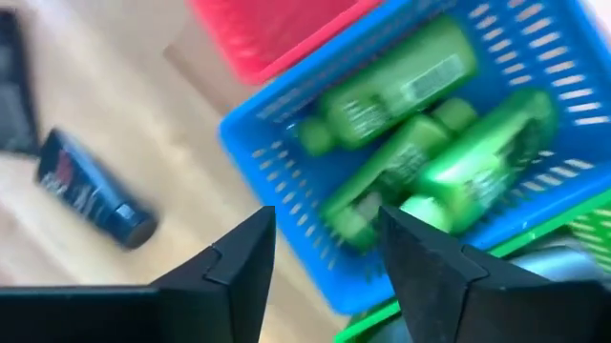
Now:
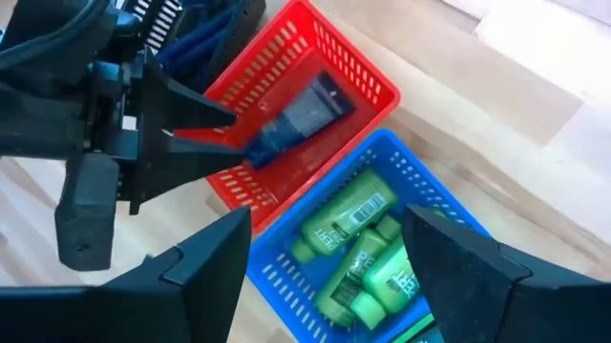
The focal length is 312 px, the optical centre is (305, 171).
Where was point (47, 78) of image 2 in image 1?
moved
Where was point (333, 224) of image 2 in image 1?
[374, 97]
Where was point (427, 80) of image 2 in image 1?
out of view
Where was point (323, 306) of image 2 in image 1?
[334, 217]
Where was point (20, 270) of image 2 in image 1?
out of view
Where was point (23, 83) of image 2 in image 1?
moved
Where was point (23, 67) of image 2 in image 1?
moved
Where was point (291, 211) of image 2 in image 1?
[323, 51]
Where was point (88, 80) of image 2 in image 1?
out of view
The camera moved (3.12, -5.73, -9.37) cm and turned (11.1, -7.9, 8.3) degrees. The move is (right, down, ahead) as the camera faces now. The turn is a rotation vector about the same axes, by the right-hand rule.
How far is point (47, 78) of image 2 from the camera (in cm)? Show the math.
In image 1: it moved, so can't triangulate
Estimated depth: about 15.5 cm
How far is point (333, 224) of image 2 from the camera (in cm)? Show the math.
In image 1: (374, 97)
Lens distortion: small
With the camera's turn undone = (374, 97) rotated by (-11.1, 7.9, -8.3) degrees = (411, 145)
Parallax in y = 145 - 224 = -79 px
Pixels from centre = 145 - 171 = -26 px
Depth = (focal length * move down - pixels from centre * move ahead) / parallax = (312 * (-5.73) - (-26) * (-9.37)) / (-79) = (-1787.76 - 243.62) / (-79) = -2031.38 / (-79) = 25.7 cm
